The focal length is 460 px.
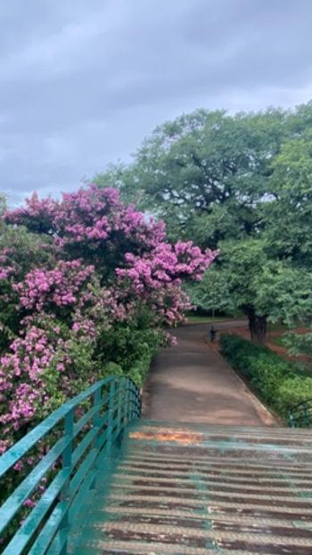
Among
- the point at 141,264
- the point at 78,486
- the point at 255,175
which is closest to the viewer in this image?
the point at 78,486

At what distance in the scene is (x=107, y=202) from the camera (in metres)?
9.28

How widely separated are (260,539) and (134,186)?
17.6 metres

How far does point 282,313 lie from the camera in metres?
14.7

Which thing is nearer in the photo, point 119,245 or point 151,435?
point 151,435

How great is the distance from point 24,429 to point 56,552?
349cm

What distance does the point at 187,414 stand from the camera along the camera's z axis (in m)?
11.7

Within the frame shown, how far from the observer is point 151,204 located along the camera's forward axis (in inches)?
761

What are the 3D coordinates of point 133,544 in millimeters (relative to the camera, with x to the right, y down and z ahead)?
(-135, 1633, 2756)

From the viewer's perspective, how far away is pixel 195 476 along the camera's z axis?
443 cm

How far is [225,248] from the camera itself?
54.2 ft

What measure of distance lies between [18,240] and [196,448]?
4926 mm

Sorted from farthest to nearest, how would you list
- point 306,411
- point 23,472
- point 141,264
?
point 306,411
point 141,264
point 23,472

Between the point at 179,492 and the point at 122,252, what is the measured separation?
615 cm

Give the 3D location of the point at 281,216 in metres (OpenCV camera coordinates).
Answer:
(4.21, -2.05, 16.39)

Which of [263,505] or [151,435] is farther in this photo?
[151,435]

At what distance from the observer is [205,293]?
15684 mm

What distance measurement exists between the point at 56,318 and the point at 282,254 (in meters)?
10.9

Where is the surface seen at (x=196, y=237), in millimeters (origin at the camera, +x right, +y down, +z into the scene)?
(1473, -1478, 17929)

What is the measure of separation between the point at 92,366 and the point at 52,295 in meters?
1.61

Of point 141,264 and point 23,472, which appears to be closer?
point 23,472

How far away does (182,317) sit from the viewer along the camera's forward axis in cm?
1051

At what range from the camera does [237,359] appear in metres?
17.3
